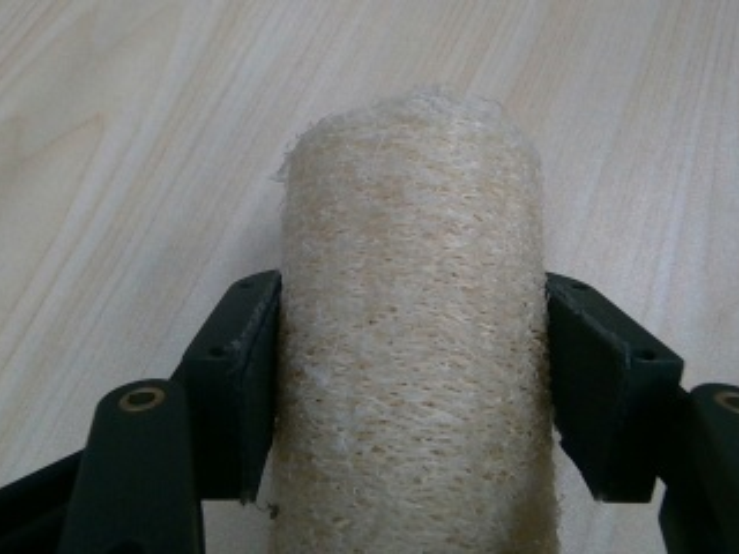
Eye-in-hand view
What is the Euclidean distance between the wooden table at pixel [47, 197] and the tan loofah roll at pixel [412, 347]? Use a full sentence. -> The estimated distance from the tan loofah roll at pixel [412, 347] to the wooden table at pixel [47, 197] is 113 millimeters.
For the surface at [467, 86] and the tan loofah roll at pixel [412, 347], which is farther from the camera? Use a full sentence. -> Between the surface at [467, 86] and the tan loofah roll at pixel [412, 347], the object deeper in the scene is the surface at [467, 86].
Let me check the distance from the surface at [273, 382] to the surface at [638, 70]. Use a full sentence. -> The surface at [273, 382] and the surface at [638, 70] are 132 millimeters apart.
Are the camera and the surface at [222, 437] less than 30 millimeters apart? -> no
Camera-to-wooden table at pixel [47, 197] range? Use a full sentence. -> The scene depth at the wooden table at pixel [47, 197] is 129 millimeters.
The surface at [414, 225] is it farther from camera than the surface at [585, 165]? -> no
please estimate depth for the surface at [638, 70]
Use a full sentence. -> The surface at [638, 70] has a depth from the camera of 141 millimeters.
